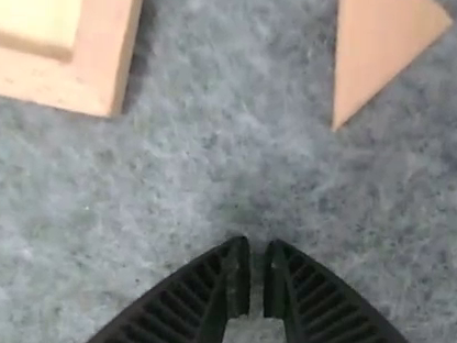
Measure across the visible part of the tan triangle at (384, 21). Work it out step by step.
Real size ≈ 2.4 cm
Opposite edges: (338, 19), (450, 25)
Size in pixels = √((450 - 338)² + (25 - 19)²) = 112 px
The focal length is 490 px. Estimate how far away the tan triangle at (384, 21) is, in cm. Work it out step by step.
Distance from the camera = focal length · real size / size in pixels = 490 · 2.4 / 112 = 10.5 cm
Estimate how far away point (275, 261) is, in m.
0.112
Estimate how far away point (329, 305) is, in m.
0.103
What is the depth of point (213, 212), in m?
0.120
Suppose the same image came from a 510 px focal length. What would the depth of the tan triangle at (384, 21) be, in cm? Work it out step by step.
Distance from the camera = focal length · real size / size in pixels = 510 · 2.4 / 112 = 10.9 cm
